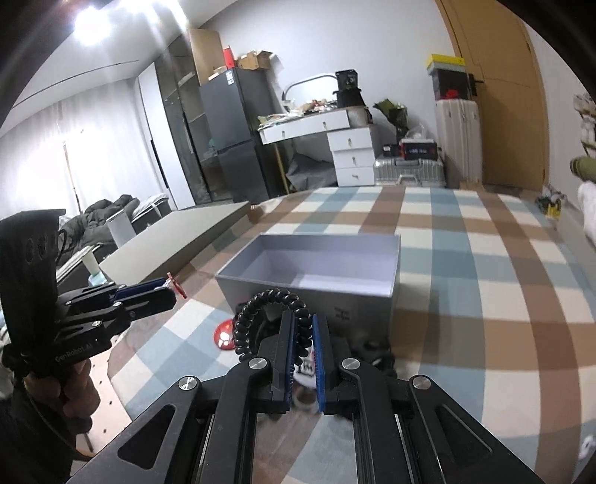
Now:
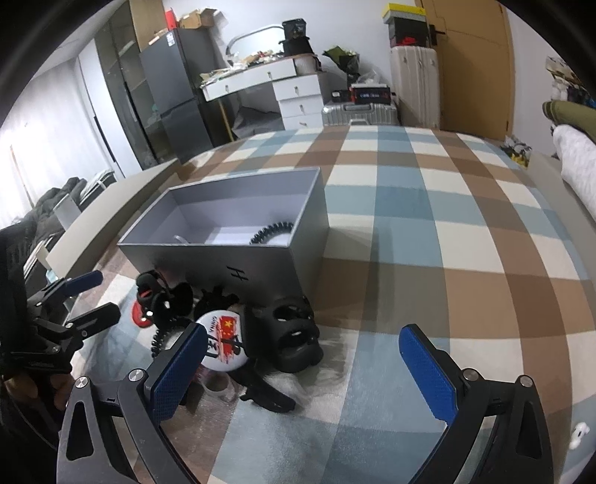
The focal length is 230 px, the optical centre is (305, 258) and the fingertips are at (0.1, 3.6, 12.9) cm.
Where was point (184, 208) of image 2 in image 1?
[271, 253]
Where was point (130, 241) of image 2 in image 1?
[226, 274]
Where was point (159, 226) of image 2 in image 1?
[249, 265]
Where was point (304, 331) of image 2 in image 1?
[383, 359]
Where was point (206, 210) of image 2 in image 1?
[293, 257]
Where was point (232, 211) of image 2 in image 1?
[317, 262]
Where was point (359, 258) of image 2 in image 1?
[421, 309]
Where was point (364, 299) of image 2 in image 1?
[424, 340]
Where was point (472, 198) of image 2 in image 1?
[508, 259]
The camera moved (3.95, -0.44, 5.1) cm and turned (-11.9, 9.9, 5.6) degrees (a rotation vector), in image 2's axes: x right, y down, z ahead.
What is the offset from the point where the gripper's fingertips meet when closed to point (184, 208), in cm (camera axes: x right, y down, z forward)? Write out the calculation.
Match in image 1: (271, 253)
Lens distortion: too large to triangulate
Depth by eye ≈ 24.5 cm
Right of the camera ≈ -14.5 cm
Down from the camera ≈ -6.0 cm
Offset = (right, down, depth) − fingertips = (-14.5, -6.0, 24.5) − (0.1, 3.6, 12.9) = (-14.6, -9.6, 11.6) cm
Would closing now pinch that exact spot? no
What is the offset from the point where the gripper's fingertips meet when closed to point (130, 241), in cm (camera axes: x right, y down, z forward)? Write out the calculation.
Match in image 1: (226, 274)
Lens distortion: too large to triangulate
Depth by eye ≈ 18.1 cm
Right of the camera ≈ -17.5 cm
Down from the camera ≈ -1.7 cm
Offset = (right, down, depth) − fingertips = (-17.5, -1.7, 18.1) − (0.1, 3.6, 12.9) = (-17.6, -5.3, 5.2) cm
Would closing now pinch that exact spot? no
